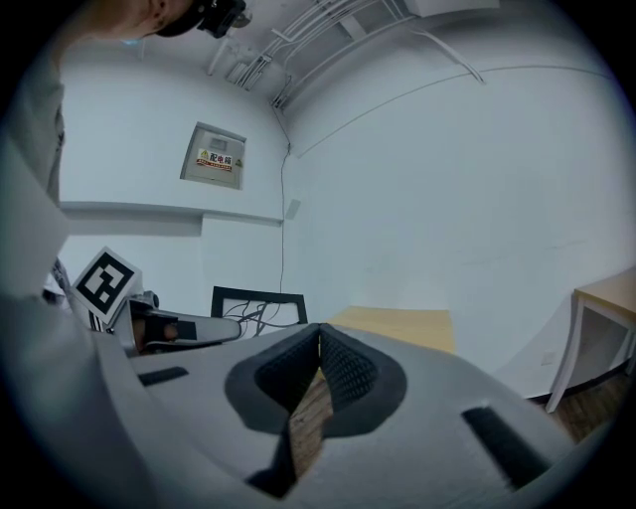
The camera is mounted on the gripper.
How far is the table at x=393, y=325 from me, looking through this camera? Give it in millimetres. 593 mm
